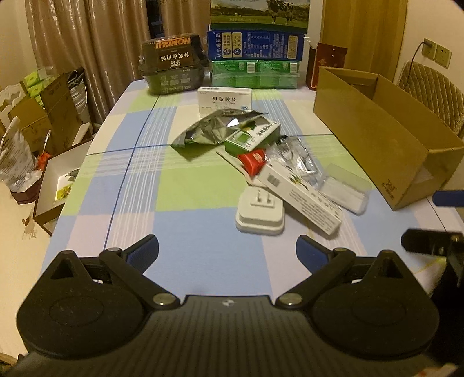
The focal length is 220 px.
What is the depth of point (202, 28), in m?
0.83
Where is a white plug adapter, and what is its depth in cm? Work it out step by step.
Location: (260, 213)
Edge pixels: (237, 207), (284, 215)
Size in pixels = √((284 - 237)² + (215 - 207)²) = 48 px
Actual size ≈ 6.1 cm
Distance = focal length · actual size / size in pixels = 220 · 6.1 / 48 = 28.0 cm
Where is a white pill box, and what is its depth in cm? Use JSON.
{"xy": [225, 100], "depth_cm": 45.6}
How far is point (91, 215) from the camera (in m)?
0.30
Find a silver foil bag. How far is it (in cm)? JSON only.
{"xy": [212, 130], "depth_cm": 38.2}
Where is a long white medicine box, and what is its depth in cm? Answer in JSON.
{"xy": [300, 197], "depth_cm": 26.8}
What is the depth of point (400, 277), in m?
0.06
